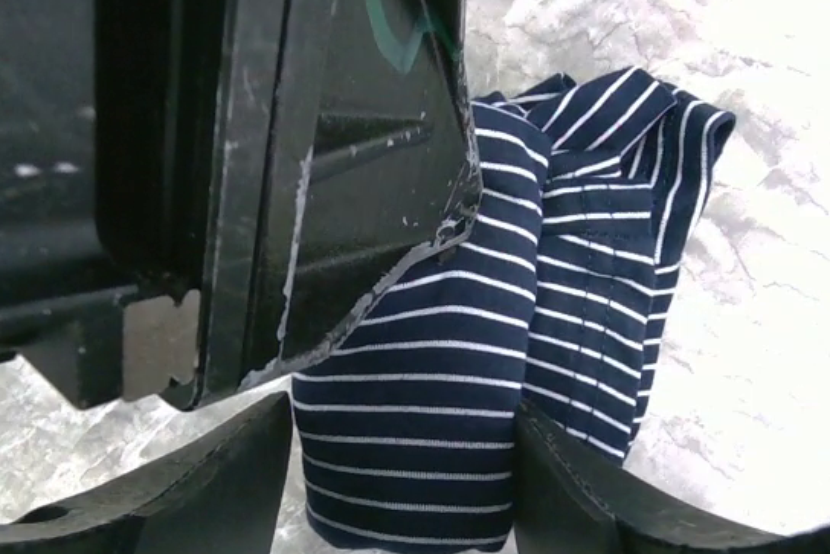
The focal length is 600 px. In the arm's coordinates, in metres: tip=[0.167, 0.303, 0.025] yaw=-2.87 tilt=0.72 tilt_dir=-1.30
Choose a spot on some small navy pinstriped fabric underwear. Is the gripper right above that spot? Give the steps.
Small navy pinstriped fabric underwear: at (546, 309)
Spot straight below the gripper: (393, 410)
Offset right in the picture: about 0.035 m
Offset up in the picture: about 0.026 m
Picture right, in the arm's axes = (cos(yaw), sin(yaw)) = (cos(-2.87), sin(-2.87)) = (-0.963, -0.268)
Picture up, in the arm's axes = (-sin(yaw), cos(yaw)) = (0.268, -0.963)
Move = offset right * picture right + offset up * picture up = 0.035 * (-0.963, -0.268) + 0.026 * (0.268, -0.963) = (-0.027, -0.034) m
New position = tip + move = (0.167, 0.303) + (-0.027, -0.034) = (0.140, 0.269) m
Distance to move = sqrt((-0.027)^2 + (-0.034)^2) = 0.043 m
Lined up (within 0.02 m)? 0.043 >= 0.02, so no
